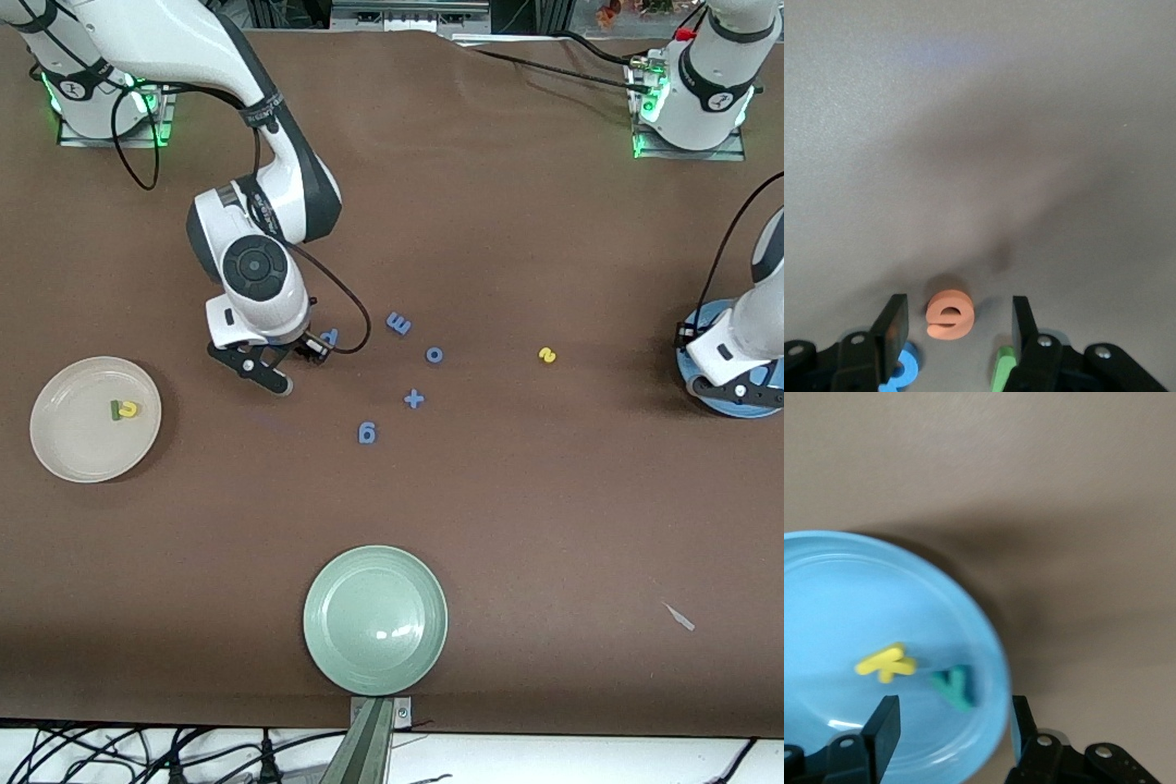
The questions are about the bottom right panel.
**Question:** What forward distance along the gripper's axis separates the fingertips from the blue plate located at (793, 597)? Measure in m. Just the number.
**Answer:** 0.03

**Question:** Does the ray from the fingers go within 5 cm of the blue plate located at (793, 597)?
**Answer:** nope

